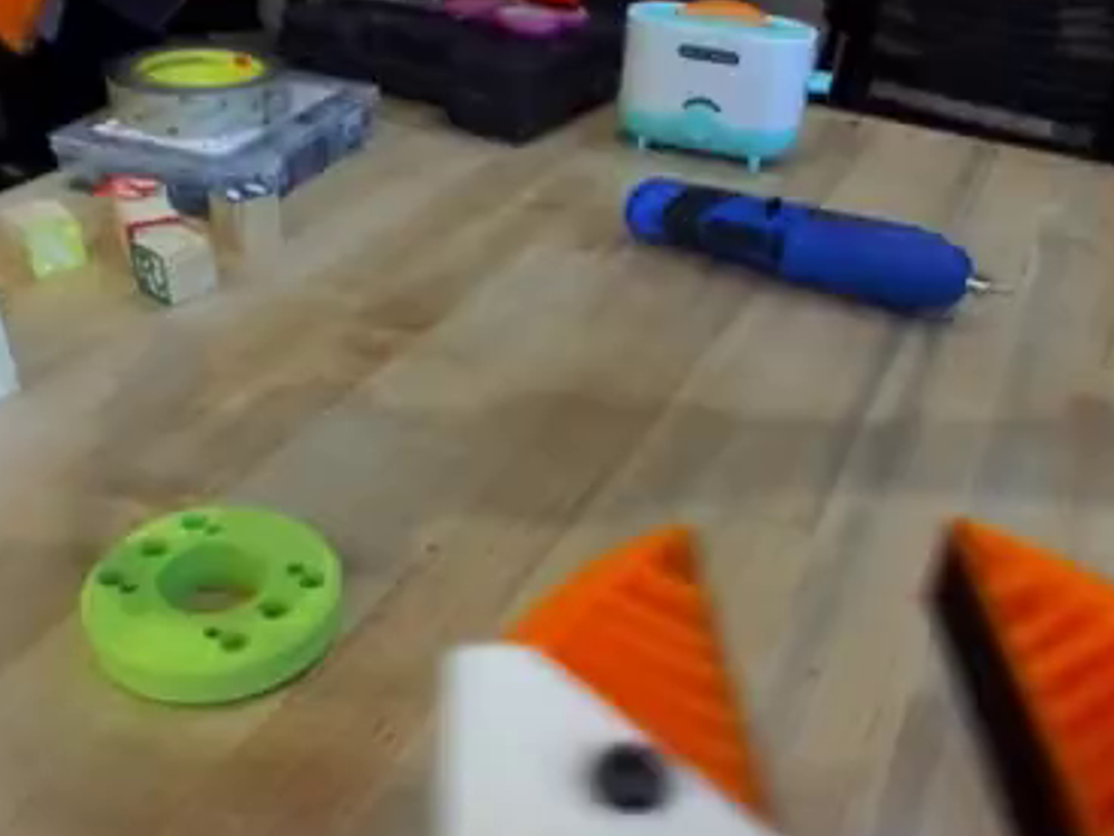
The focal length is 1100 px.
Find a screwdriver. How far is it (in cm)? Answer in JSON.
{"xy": [885, 262], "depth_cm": 61.1}
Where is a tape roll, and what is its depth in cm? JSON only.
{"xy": [192, 92], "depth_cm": 67.7}
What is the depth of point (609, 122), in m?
0.866
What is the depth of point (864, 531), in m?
0.469
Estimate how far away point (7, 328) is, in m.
0.558
